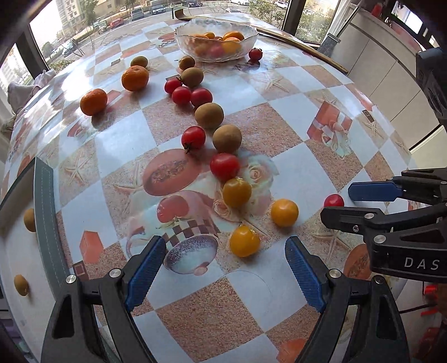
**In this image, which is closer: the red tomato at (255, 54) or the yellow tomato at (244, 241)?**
The yellow tomato

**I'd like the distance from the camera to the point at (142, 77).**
Approx. 15.9 centimetres

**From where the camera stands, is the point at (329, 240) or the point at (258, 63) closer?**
The point at (329, 240)

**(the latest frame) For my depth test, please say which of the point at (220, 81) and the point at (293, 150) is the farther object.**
The point at (220, 81)

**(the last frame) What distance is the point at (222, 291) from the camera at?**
Approx. 11.4 centimetres

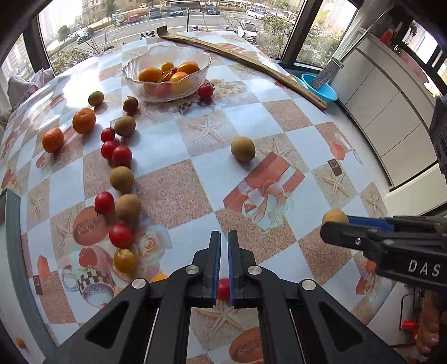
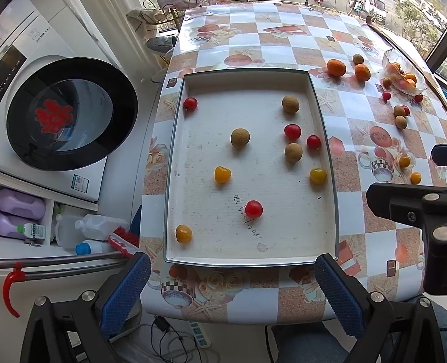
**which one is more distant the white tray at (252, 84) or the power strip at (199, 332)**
The power strip

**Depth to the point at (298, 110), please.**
Approx. 27.2 centimetres

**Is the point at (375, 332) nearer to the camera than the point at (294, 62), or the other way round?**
The point at (375, 332)

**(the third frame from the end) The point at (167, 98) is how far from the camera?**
Approx. 17.2 centimetres

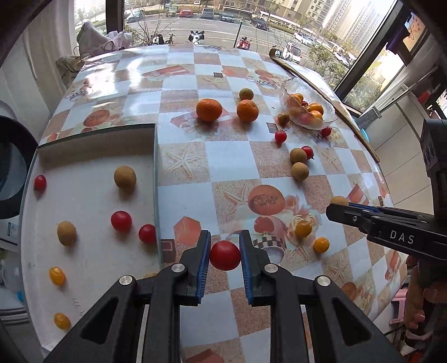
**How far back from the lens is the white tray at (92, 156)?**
Approx. 18.3 centimetres

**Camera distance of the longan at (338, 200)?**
Approx. 16.5 centimetres

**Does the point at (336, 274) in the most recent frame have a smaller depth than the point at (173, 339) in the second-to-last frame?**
Yep

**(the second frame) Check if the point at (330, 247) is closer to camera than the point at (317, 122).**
Yep

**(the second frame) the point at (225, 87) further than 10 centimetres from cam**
Yep

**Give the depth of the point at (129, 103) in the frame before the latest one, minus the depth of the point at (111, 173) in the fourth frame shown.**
37.2 centimetres

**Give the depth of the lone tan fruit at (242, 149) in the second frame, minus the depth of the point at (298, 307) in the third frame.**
-3.2 centimetres

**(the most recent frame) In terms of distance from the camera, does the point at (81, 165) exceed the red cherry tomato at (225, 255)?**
Yep

